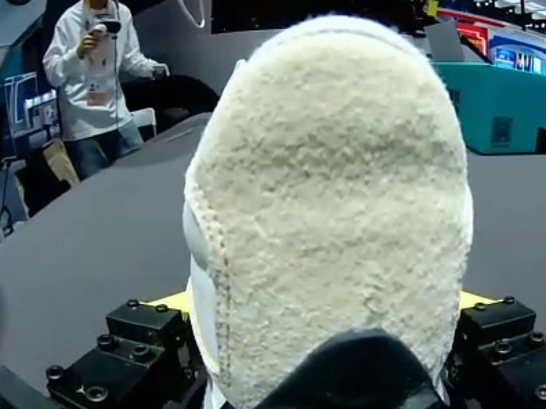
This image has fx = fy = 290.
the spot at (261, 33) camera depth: 2.25 m
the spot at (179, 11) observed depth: 2.20 m
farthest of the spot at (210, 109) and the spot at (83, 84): The spot at (210, 109)
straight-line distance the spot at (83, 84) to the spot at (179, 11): 1.66 m
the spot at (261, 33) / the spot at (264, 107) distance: 2.64 m
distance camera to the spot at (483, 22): 3.91 m
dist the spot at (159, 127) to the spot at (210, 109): 0.49 m
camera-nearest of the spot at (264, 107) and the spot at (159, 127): The spot at (264, 107)
